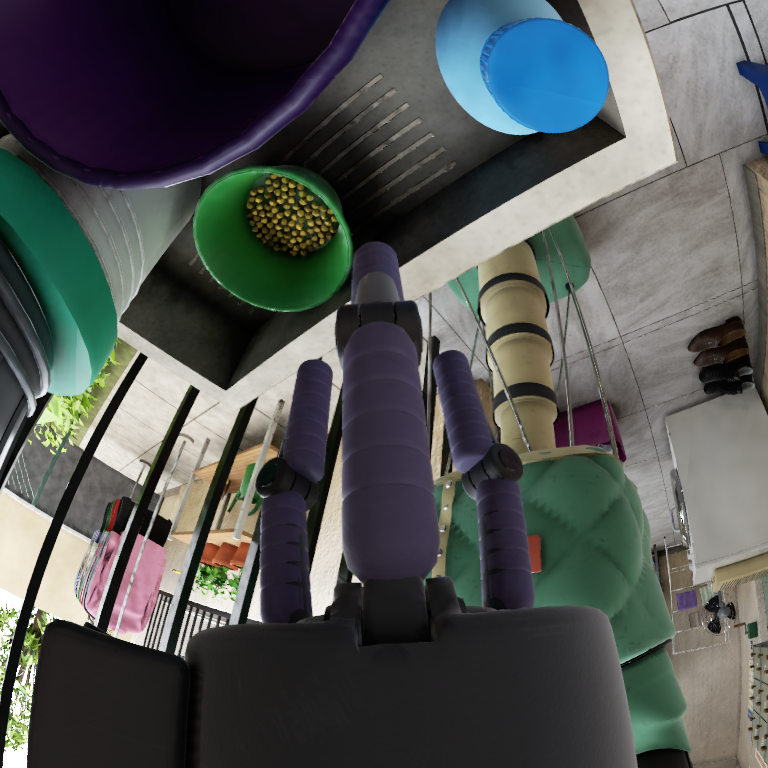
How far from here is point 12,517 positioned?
2828 millimetres

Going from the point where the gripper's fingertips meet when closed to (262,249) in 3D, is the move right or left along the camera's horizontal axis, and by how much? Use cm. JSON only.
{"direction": "left", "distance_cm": 13.8}

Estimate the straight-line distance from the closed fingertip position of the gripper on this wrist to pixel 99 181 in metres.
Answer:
0.199

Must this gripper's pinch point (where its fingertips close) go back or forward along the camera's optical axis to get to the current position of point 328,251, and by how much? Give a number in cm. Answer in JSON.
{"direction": "forward", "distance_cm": 27.6}

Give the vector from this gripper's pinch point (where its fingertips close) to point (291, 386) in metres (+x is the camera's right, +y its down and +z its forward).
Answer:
(-0.483, 0.023, 1.881)

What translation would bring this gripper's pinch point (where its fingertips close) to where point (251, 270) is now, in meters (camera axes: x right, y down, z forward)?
(-0.146, -0.116, 0.274)

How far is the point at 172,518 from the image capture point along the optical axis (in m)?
3.422

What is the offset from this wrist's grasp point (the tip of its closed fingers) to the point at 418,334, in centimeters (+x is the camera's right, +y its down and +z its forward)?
(0.7, 0.0, -6.0)

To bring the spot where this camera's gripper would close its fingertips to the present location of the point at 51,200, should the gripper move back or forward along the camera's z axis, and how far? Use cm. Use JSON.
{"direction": "forward", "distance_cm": 3.6}

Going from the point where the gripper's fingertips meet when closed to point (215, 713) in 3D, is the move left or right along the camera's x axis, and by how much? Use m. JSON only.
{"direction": "left", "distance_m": 0.020}

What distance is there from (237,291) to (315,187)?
0.157 metres

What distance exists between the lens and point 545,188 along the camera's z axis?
23.0 centimetres

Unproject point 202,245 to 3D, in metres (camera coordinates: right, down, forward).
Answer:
(-0.184, -0.140, 0.352)

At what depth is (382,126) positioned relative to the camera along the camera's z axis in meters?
0.306

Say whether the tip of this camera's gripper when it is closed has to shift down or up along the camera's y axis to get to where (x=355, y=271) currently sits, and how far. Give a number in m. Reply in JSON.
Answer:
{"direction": "up", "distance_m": 0.021}

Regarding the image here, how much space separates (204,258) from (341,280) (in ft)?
0.483

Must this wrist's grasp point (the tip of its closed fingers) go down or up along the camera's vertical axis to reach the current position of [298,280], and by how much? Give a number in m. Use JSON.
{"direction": "up", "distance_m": 0.104}

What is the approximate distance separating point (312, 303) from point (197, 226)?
143mm

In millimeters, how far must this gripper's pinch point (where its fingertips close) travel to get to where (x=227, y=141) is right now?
130

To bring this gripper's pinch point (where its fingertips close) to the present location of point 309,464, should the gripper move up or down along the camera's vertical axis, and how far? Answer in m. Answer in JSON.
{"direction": "down", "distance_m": 0.034}
